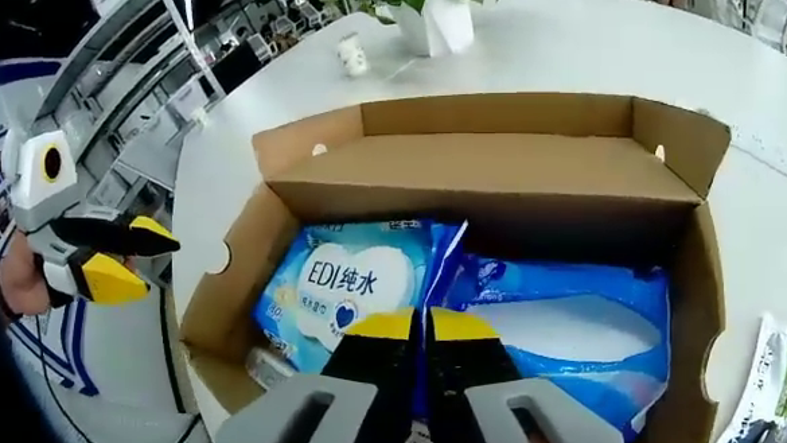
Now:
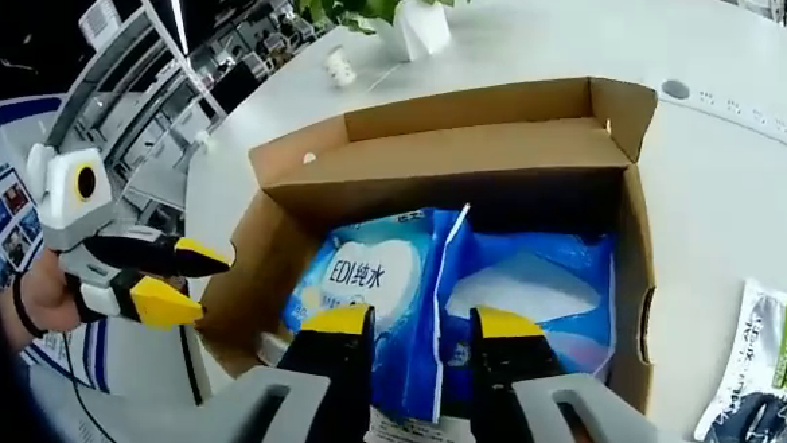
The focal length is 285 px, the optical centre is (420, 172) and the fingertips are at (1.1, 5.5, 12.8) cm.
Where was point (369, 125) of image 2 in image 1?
[387, 120]
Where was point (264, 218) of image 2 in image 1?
[266, 215]
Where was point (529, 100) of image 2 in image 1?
[569, 112]
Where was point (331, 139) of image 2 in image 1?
[345, 131]
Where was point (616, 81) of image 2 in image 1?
[673, 105]
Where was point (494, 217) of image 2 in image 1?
[524, 240]
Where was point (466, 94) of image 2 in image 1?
[500, 98]
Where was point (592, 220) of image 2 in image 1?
[645, 252]
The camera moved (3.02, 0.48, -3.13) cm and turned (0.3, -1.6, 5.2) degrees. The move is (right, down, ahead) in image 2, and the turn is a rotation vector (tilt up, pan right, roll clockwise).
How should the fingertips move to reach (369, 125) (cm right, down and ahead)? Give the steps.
Match in image 1: (387, 120)
Lens distortion: small
Corrected for the turn = (387, 120) rotated by (-0.3, 1.6, -5.2) degrees = (391, 125)
Disparity in x = 391 − 369 = 22 px
Pixels from centre = 391 − 420 = -29 px
Depth = (focal length × move right − pixels from centre × move ahead) / disparity = (285 × 3.02 − (-29) × (-3.13)) / 22 = (860.7 − 90.77) / 22 = 769.93 / 22 = 35.0 cm
Right of the camera ≈ -6.4 cm
Down from the camera ≈ -5.9 cm
Offset = (right, down, depth) − fingertips = (-6.4, -5.9, 35.0) − (1.1, 5.5, 12.8) = (-7.5, -11.4, 22.2) cm
Would the fingertips close on that exact spot? no
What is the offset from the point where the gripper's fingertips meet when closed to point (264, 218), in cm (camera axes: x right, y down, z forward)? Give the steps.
Match in image 1: (266, 215)
Lens distortion: too large to triangulate
Depth ≈ 23.6 cm
Right of the camera ≈ -14.6 cm
Down from the camera ≈ 4.3 cm
Offset = (right, down, depth) − fingertips = (-14.6, 4.3, 23.6) − (1.1, 5.5, 12.8) = (-15.7, -1.2, 10.8) cm
Would the fingertips close on that exact spot? no
